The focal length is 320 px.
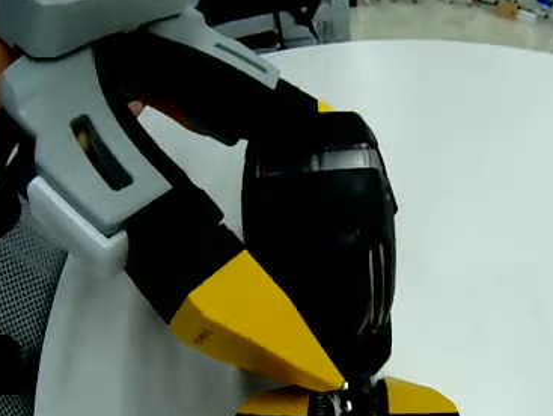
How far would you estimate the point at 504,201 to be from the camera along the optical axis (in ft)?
0.535

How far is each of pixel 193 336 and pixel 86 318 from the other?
14.8cm

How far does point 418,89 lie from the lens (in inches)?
10.44

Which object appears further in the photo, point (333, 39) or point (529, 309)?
point (333, 39)

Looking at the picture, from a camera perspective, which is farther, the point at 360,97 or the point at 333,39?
the point at 333,39

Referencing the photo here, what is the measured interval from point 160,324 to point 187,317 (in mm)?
106

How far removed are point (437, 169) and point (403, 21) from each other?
312.5 centimetres

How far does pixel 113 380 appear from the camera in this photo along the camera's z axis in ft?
0.472

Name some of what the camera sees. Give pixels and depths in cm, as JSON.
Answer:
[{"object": "blade", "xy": [348, 406], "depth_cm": 10.1}, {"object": "tape measure case", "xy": [323, 225], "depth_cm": 7.7}]

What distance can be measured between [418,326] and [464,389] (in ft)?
0.125

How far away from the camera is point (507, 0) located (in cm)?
251.5

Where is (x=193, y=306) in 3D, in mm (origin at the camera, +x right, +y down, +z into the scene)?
(-20, 23, 71)

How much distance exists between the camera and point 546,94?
0.783ft

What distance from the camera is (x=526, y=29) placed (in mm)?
2314

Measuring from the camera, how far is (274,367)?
0.260 feet

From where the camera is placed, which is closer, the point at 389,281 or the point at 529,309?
the point at 389,281

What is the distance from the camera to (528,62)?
294mm

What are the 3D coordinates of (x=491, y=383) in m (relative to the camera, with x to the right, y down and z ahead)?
(0.091, 0.079, 0.101)
